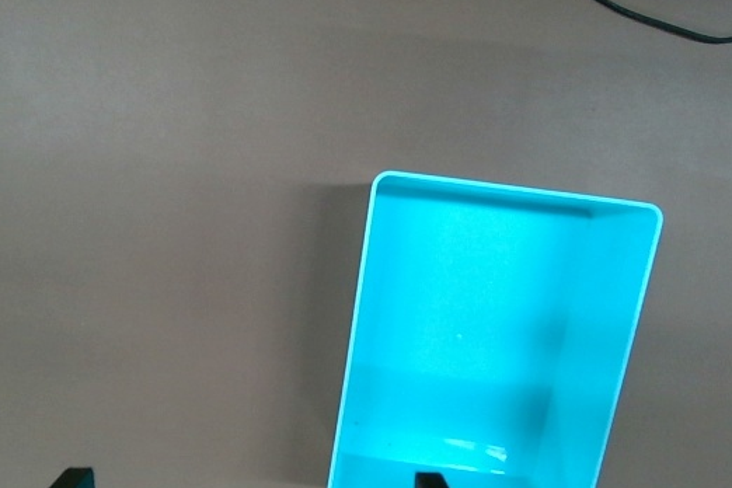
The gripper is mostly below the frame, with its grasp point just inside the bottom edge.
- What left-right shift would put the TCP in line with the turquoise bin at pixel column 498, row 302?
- Right: 21.5 centimetres
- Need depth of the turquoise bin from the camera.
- 53.6 centimetres
